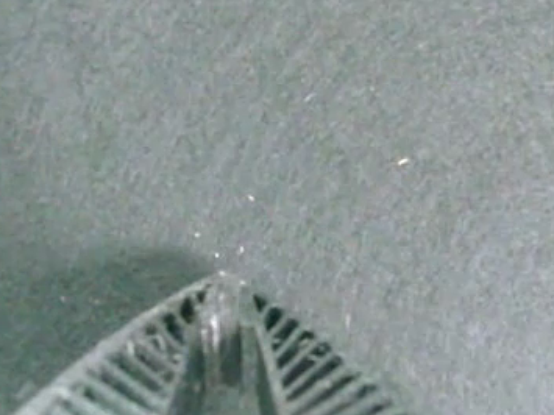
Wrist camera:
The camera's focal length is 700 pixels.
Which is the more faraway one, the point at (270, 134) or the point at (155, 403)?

the point at (270, 134)

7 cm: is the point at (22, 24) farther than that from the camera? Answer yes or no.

yes

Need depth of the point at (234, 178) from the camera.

15.2 cm

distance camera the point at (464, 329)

14.5 cm

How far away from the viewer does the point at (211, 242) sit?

15.1 cm

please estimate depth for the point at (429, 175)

14.9 cm

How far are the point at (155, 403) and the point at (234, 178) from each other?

6.4 cm

